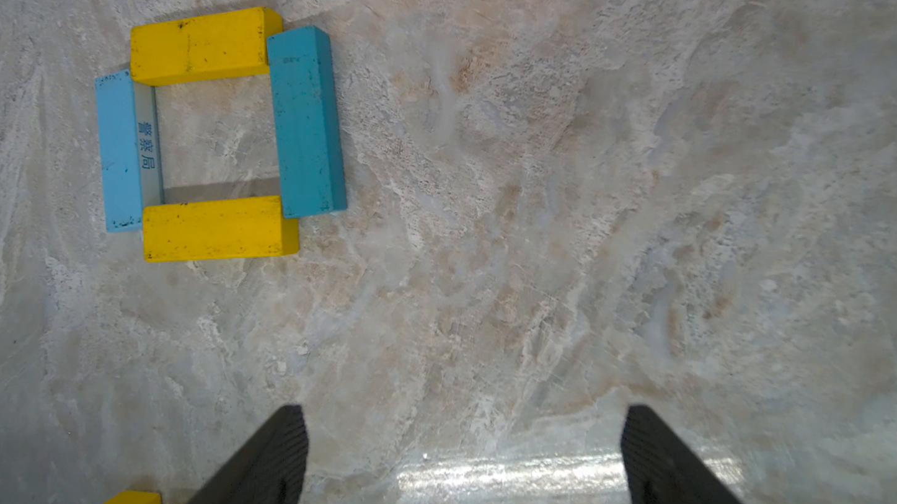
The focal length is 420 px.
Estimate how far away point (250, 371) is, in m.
0.23
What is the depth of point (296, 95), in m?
0.21
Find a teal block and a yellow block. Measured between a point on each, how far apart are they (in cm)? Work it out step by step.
Teal block: at (302, 95), depth ~ 21.4 cm
Yellow block: at (216, 46), depth ~ 22.7 cm
Difference in the image plane ~ 5.9 cm
Depth difference = 22.7 - 21.4 = 1.3 cm
Total distance = sqrt(difference in the image plane**2 + depth difference**2) = sqrt(5.9**2 + 1.3**2) = 6.0 cm
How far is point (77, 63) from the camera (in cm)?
27.1
